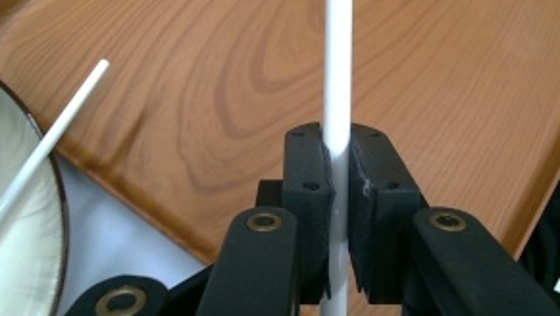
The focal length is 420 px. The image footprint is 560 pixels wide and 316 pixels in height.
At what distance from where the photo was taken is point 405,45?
0.219 meters

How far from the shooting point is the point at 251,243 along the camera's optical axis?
0.070 m

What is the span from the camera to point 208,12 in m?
0.213

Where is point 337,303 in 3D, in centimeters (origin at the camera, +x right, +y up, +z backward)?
(1.4, -3.5, -9.9)

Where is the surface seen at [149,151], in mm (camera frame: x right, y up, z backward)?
(-59, 3, -194)

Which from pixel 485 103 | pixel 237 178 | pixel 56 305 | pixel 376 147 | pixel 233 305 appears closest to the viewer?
pixel 233 305

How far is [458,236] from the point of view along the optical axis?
0.069 m

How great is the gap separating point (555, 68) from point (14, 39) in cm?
28.0

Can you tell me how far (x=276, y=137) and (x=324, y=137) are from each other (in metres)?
0.096

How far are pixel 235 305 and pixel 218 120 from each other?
15.0 cm

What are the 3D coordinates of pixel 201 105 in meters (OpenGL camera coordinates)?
(-0.037, 0.025, -0.201)

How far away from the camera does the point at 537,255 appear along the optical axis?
0.255 m

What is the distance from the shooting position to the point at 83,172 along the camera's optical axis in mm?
181

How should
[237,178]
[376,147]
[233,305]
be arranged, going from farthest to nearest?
[237,178] > [376,147] > [233,305]

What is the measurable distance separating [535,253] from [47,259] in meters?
0.270

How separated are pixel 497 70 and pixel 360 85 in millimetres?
79

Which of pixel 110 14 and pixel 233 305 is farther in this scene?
pixel 110 14

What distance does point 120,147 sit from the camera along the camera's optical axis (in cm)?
19.4

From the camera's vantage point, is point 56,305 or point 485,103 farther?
point 485,103

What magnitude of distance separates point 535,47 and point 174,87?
199 mm

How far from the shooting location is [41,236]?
6.77 inches

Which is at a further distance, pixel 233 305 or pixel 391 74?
pixel 391 74

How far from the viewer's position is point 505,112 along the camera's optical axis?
0.216 metres
